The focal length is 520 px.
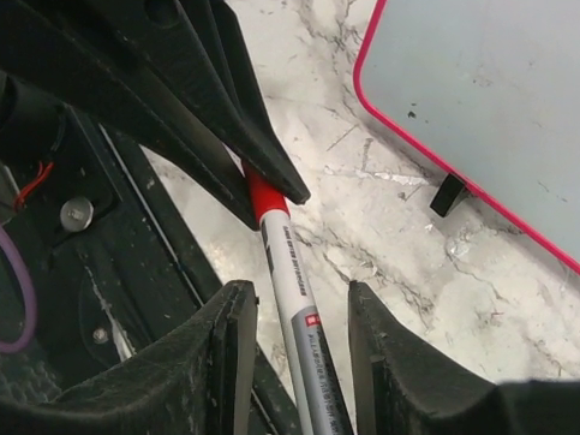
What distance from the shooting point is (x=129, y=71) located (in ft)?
0.49

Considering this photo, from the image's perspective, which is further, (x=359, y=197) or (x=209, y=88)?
(x=359, y=197)

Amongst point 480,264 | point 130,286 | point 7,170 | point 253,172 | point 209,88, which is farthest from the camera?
point 7,170

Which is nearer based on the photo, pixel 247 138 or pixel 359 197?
pixel 247 138

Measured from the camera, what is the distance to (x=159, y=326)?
39.9cm

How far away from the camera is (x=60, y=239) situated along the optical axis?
0.44 m

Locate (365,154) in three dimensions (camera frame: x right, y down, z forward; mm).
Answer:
(57, -47, 390)

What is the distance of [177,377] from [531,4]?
263 millimetres

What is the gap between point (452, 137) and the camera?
0.33 metres

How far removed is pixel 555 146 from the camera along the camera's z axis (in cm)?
28.3

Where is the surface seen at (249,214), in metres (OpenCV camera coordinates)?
(-0.014, -0.001, 0.178)

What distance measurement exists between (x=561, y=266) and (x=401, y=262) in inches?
4.16

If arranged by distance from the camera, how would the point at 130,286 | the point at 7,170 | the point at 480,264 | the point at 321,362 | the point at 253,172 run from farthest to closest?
the point at 7,170 → the point at 130,286 → the point at 480,264 → the point at 253,172 → the point at 321,362

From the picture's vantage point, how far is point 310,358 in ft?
0.41

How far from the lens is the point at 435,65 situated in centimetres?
31.4

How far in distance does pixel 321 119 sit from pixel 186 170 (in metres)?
0.25

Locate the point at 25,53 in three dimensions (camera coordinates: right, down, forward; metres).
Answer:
(-0.065, -0.040, 0.131)

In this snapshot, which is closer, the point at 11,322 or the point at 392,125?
the point at 392,125

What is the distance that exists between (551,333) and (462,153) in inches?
5.15

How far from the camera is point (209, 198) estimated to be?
415 mm

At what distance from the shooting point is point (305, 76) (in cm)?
41.9

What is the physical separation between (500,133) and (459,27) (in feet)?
0.22

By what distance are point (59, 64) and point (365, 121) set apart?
0.942 ft
